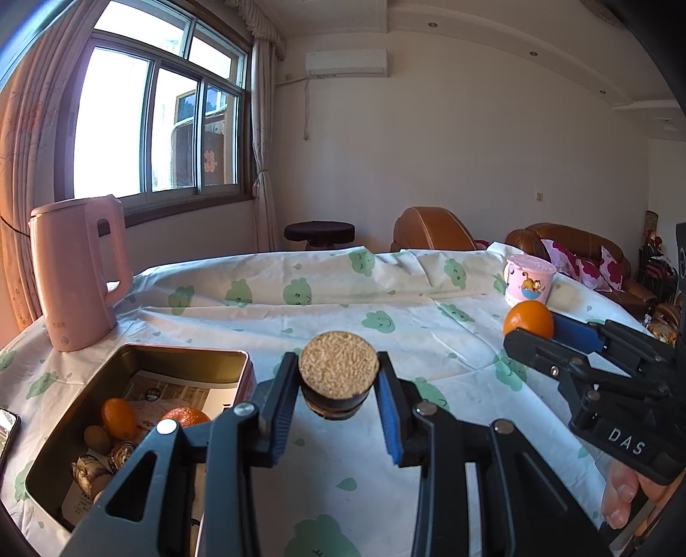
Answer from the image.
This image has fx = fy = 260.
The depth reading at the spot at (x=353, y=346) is 0.11 metres.
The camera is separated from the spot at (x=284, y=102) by 2.08 metres.
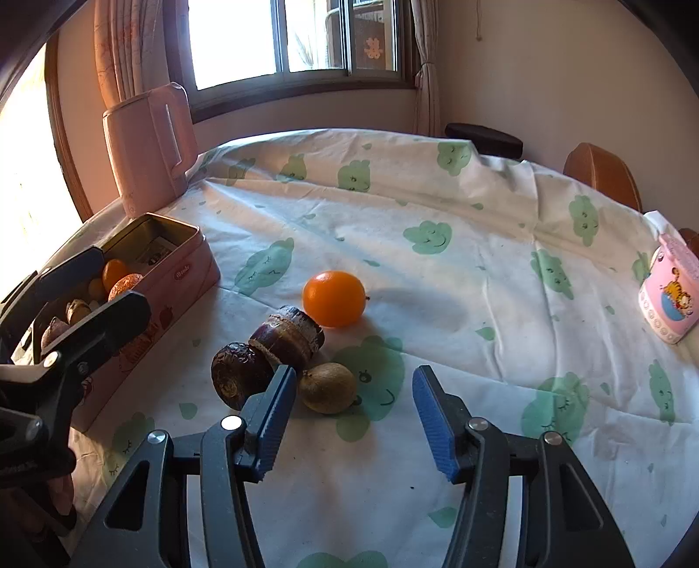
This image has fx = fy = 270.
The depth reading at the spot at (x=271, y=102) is 1.01 metres.
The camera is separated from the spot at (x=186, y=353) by 0.16 metres.
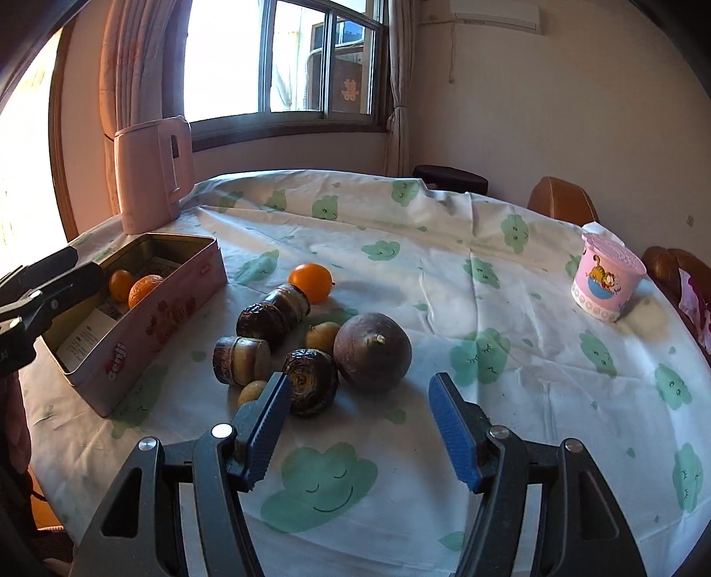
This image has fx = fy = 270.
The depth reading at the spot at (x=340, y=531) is 0.10 metres.
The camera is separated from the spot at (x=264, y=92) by 1.09 metres.
